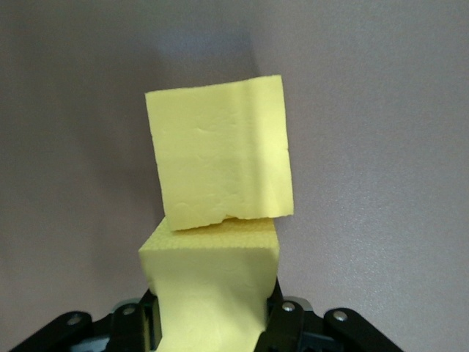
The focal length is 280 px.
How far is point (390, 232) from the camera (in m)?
0.18
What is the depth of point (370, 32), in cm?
16.5
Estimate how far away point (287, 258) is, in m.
0.20
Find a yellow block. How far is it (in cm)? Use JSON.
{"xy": [220, 143], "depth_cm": 12.6}
